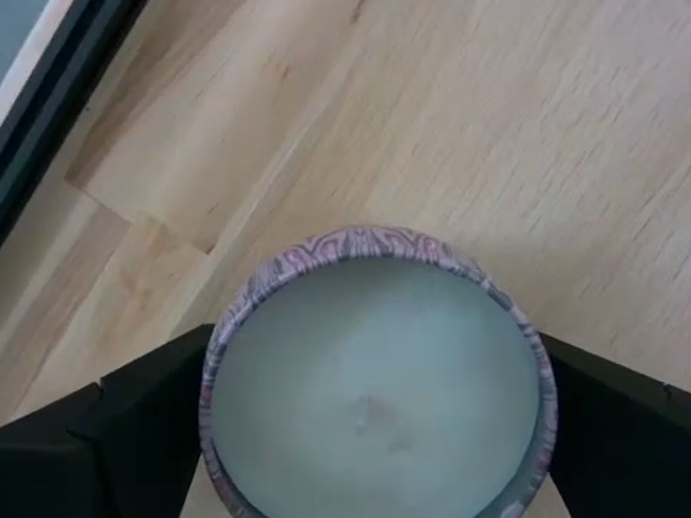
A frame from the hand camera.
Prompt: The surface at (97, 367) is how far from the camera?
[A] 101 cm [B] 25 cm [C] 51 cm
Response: B

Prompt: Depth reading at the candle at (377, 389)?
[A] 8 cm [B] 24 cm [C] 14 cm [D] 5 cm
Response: A

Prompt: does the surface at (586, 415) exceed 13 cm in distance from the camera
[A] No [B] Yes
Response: A

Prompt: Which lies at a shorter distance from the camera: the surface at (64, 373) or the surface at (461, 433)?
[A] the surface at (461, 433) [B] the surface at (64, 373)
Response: A

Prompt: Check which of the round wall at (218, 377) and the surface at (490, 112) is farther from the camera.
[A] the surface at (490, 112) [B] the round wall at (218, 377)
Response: A

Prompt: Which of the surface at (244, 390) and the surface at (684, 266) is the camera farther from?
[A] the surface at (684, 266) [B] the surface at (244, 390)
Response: A

